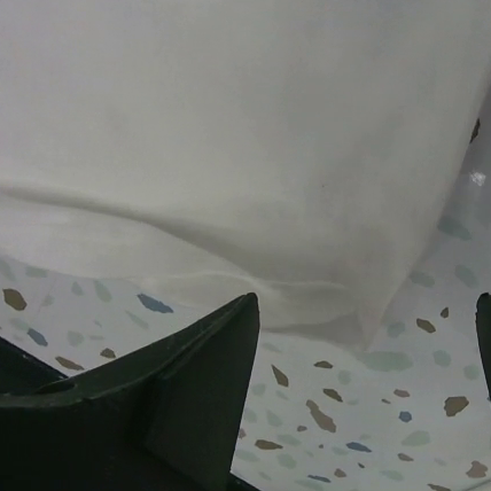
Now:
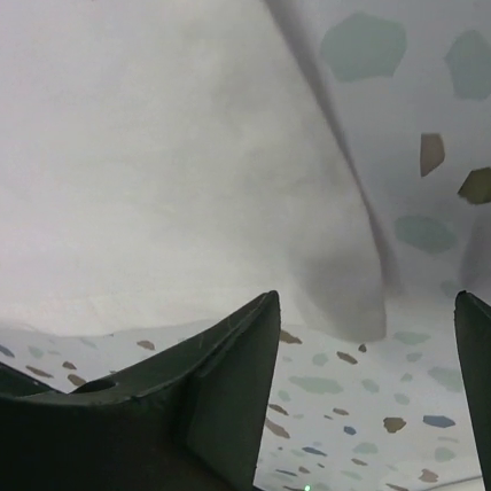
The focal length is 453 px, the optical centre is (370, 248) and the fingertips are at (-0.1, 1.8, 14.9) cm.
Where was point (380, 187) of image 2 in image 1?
out of view
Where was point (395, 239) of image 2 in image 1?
out of view
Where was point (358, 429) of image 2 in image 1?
[414, 414]
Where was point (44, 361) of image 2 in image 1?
[80, 350]
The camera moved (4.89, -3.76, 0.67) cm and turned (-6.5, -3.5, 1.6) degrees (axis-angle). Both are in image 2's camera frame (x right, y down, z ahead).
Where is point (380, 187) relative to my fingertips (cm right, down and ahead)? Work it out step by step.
In image 1: out of view, so can't triangulate
Depth ~ 13.3 cm
Right of the camera = (x - centre x) * depth / focal length = (380 - 370) * 13.3 / 453 = 0.3 cm
Down from the camera = (y - centre y) * depth / focal length = (187 - 248) * 13.3 / 453 = -1.8 cm
From the fingertips = (right, down, depth) - fingertips = (0.3, -1.8, 13.3) - (-0.1, 1.8, 14.9) = (0.4, -3.6, -1.6) cm
Between the fingers? no
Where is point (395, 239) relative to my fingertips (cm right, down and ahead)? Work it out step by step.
In image 1: out of view, so can't triangulate
Depth ~ 14.5 cm
Right of the camera = (x - centre x) * depth / focal length = (395 - 370) * 14.5 / 453 = 0.8 cm
Down from the camera = (y - centre y) * depth / focal length = (239 - 248) * 14.5 / 453 = -0.3 cm
From the fingertips = (right, down, depth) - fingertips = (0.8, -0.3, 14.5) - (-0.1, 1.8, 14.9) = (0.9, -2.1, -0.4) cm
Between the fingers? maybe
